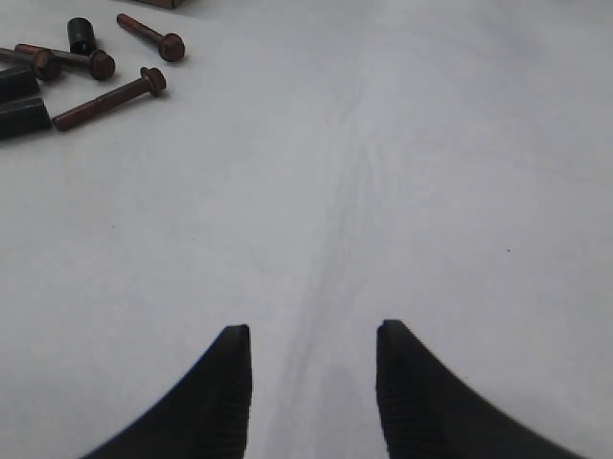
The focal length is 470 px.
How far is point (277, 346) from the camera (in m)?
0.217
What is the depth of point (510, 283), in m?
0.253
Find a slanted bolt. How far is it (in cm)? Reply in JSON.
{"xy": [110, 98], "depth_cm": 30.6}
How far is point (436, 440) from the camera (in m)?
0.072
